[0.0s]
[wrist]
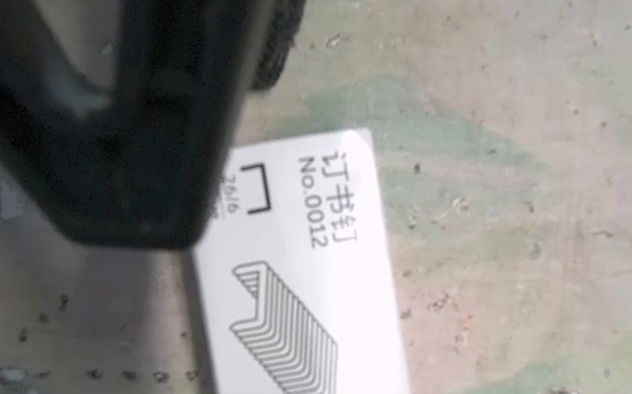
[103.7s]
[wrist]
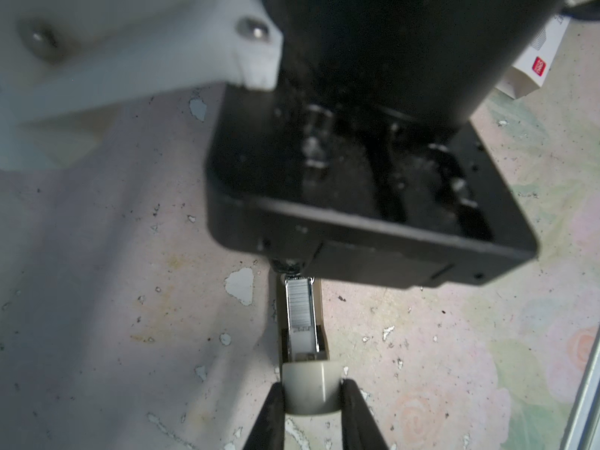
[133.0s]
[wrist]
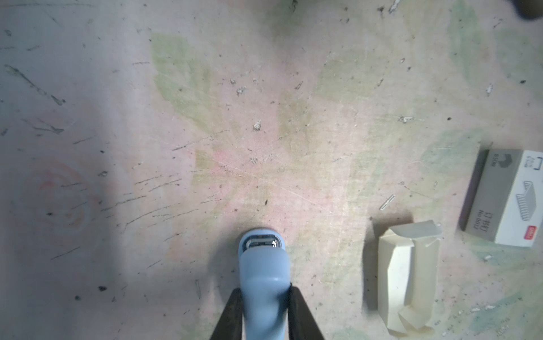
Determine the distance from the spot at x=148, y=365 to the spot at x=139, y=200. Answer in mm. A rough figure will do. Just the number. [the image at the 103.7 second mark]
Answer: 90
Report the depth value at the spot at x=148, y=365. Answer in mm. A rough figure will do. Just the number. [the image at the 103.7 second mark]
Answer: 148
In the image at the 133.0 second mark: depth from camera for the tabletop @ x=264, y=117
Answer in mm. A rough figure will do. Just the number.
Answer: 108
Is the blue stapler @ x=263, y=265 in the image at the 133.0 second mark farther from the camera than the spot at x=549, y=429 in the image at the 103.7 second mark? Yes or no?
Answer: no
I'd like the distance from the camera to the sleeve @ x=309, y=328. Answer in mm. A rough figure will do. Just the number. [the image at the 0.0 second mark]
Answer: 84
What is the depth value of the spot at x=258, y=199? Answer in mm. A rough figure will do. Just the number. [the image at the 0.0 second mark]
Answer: 94
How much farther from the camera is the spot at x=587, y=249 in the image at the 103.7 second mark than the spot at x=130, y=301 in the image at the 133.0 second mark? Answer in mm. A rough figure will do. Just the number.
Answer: 50
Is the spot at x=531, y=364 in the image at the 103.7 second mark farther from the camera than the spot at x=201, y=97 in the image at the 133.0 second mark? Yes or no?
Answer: yes
